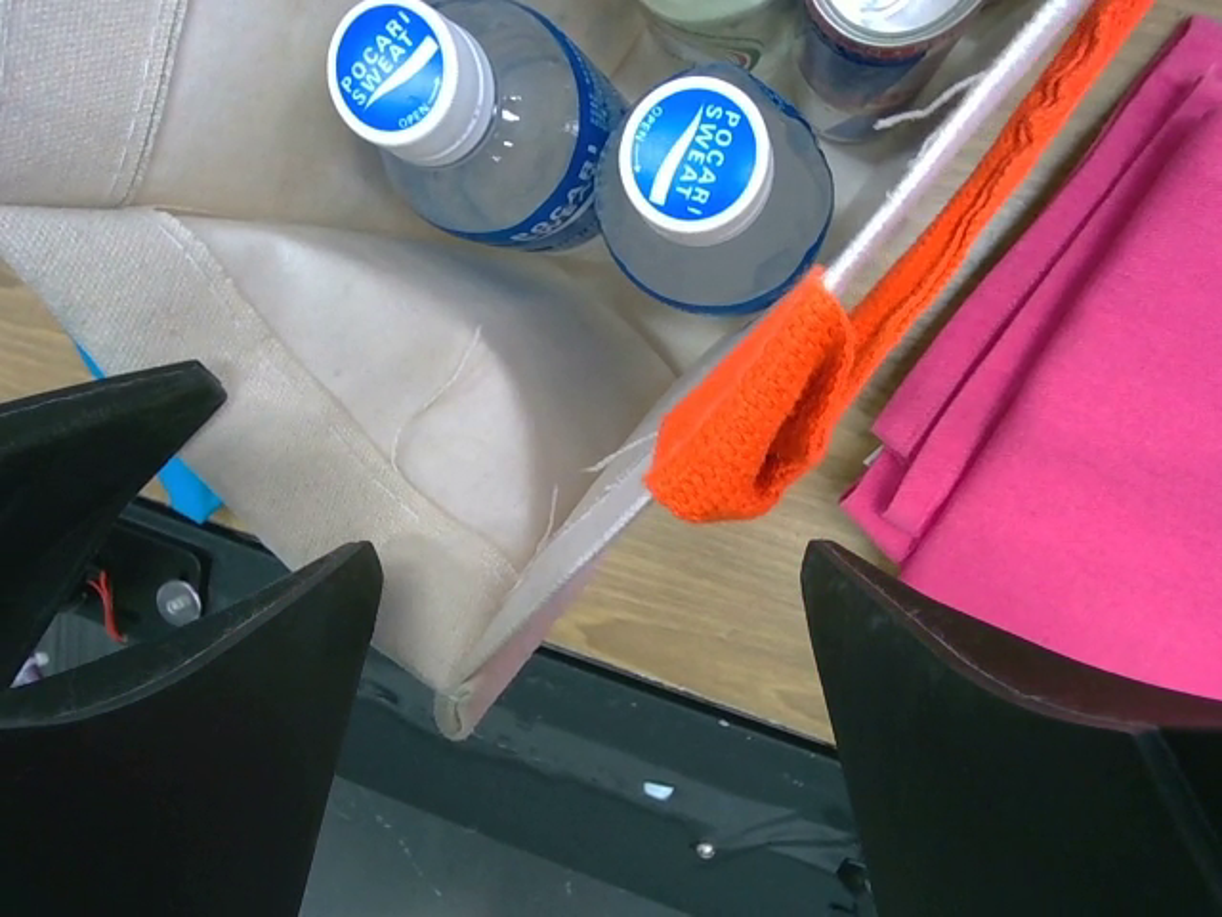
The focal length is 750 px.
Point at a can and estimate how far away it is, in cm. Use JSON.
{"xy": [871, 52], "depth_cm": 20.5}
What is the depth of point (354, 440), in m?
0.16
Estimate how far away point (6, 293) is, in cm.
43.5
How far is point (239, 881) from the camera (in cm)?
9.5
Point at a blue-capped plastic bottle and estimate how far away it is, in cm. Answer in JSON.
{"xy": [715, 176], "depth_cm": 14.5}
